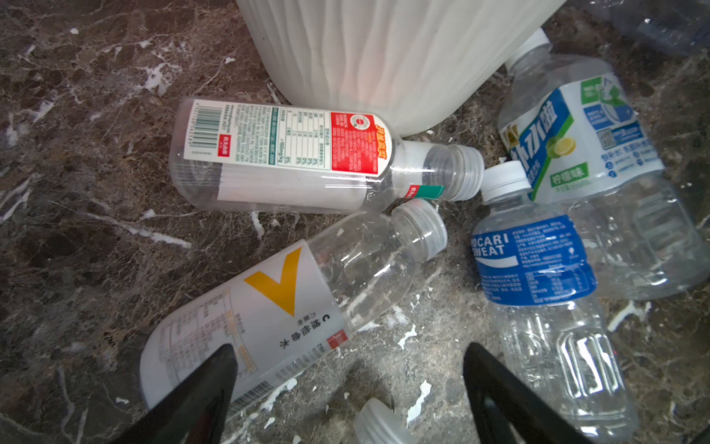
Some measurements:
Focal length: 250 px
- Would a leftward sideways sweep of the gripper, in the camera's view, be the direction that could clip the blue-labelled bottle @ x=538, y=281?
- No
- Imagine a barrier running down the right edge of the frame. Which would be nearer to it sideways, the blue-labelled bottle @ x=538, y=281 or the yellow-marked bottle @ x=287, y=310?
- The blue-labelled bottle
